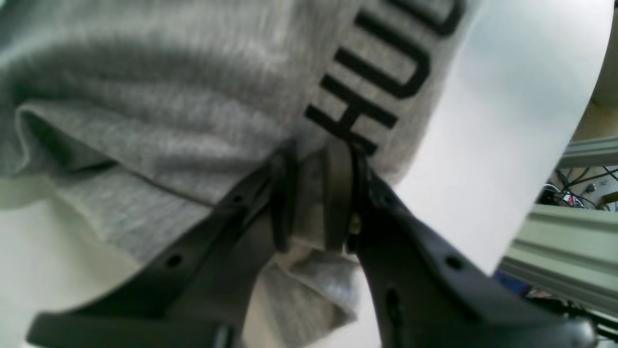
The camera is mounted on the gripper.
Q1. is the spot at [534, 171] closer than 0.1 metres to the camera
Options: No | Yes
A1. No

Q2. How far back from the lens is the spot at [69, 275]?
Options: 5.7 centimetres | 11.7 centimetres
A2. 11.7 centimetres

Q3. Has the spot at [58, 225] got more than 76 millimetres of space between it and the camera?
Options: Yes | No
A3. Yes

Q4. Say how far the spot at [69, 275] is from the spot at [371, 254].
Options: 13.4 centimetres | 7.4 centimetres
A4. 13.4 centimetres

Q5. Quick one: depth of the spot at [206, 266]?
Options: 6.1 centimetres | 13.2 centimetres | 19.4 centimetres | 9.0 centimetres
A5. 6.1 centimetres

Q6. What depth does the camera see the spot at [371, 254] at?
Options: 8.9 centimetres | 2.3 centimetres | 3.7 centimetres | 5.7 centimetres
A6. 8.9 centimetres

